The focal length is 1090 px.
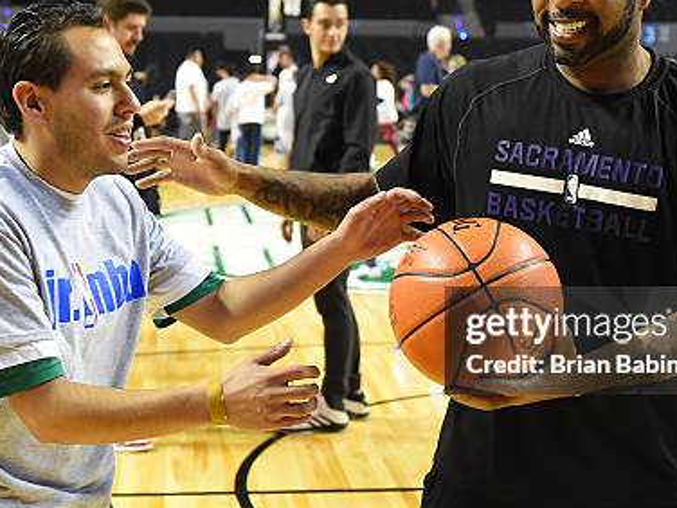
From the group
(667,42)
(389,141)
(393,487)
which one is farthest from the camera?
(667,42)

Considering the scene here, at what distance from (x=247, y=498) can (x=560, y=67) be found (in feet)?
8.99

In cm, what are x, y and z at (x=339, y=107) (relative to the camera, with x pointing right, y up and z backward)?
(0, 72, -530)

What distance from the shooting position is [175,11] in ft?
88.0

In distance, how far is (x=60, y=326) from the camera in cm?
198

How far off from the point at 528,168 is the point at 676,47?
26.6 meters

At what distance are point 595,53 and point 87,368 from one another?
1.14 metres

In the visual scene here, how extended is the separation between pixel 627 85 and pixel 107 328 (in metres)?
1.13

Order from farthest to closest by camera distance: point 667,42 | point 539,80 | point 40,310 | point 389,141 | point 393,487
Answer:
point 667,42
point 389,141
point 393,487
point 539,80
point 40,310

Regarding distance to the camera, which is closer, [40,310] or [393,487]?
[40,310]

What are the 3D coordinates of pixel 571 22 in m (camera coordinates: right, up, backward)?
(0.44, 0.44, -2.05)

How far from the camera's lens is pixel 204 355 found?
21.8 ft

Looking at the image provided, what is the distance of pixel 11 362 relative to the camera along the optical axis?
1.82 metres

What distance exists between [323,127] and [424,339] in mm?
3334

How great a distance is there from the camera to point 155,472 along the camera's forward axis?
4727 millimetres

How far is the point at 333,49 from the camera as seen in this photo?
5317 millimetres

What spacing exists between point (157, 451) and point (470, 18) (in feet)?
81.3

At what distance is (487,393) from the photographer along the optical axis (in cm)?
194

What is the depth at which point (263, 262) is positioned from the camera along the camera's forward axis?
907cm

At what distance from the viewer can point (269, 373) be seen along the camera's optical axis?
1.82m

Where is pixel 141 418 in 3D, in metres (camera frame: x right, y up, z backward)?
(-0.33, -0.28, -1.83)

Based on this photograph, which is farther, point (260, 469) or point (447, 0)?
point (447, 0)

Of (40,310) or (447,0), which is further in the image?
(447,0)
